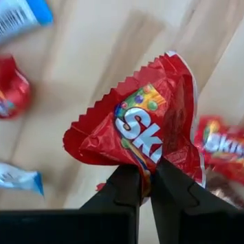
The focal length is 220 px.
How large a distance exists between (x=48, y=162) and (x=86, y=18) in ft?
0.48

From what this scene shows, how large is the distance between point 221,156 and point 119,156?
5.10 inches

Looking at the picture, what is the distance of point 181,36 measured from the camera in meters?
0.19

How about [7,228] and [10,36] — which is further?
[10,36]

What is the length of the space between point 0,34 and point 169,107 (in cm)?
17.8

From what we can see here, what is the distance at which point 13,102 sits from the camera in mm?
200

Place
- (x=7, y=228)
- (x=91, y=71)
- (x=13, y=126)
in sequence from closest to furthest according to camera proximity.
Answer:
(x=7, y=228)
(x=91, y=71)
(x=13, y=126)

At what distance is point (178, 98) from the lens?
0.335 feet

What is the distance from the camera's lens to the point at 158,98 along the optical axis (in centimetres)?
9.3

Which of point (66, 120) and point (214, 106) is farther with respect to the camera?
point (66, 120)

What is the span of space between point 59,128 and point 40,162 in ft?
0.15

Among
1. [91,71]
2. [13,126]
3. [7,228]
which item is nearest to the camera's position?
[7,228]

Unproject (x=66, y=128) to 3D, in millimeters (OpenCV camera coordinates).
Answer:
(-55, 7, 222)

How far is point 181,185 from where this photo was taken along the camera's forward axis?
0.237ft

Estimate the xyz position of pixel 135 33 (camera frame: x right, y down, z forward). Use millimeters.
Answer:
(12, -76, 191)

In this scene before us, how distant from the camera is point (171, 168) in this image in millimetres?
87

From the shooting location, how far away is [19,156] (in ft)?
0.78

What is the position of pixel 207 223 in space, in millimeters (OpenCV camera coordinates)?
(18, 21, 46)

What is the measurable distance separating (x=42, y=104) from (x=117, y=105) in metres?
0.15

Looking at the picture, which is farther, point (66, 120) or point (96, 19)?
point (66, 120)

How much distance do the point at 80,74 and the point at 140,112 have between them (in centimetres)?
13.1

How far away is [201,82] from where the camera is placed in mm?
194

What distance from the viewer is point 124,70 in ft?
0.66
